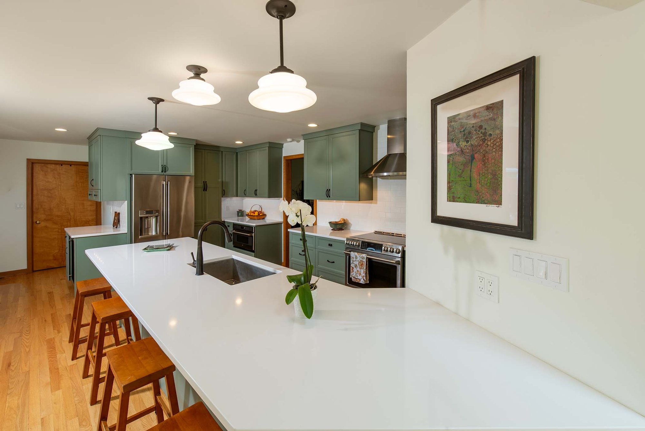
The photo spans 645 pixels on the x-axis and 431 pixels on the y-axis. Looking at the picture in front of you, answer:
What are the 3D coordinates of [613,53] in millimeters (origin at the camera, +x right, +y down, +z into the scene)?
(802, -446, 839)

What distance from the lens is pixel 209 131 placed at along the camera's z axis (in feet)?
14.3

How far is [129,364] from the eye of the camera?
151cm

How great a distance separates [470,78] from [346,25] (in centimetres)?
71

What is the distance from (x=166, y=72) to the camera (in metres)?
2.18

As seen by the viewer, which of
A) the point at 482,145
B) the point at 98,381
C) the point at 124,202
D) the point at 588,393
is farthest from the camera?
the point at 124,202

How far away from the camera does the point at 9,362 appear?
2.57 m

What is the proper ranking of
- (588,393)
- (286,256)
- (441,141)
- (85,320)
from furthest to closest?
(286,256)
(85,320)
(441,141)
(588,393)

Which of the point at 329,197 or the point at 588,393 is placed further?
the point at 329,197

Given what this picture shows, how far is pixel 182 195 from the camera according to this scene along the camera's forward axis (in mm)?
4855

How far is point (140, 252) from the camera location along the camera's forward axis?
9.45ft

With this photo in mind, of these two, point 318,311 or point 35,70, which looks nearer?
point 318,311

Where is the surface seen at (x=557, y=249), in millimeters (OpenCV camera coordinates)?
(772, 110, 1001)

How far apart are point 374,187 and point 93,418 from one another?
3462 mm

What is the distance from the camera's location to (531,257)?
108 centimetres

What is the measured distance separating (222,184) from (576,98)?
556 centimetres

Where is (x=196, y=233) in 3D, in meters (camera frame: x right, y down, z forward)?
(-2.27, 0.33, 5.49)

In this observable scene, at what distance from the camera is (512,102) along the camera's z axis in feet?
3.71

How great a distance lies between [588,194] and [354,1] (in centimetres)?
123

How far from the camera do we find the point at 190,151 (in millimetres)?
4938

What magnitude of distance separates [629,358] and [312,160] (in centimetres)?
389

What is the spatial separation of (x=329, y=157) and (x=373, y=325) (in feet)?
10.3

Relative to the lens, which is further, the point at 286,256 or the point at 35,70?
the point at 286,256
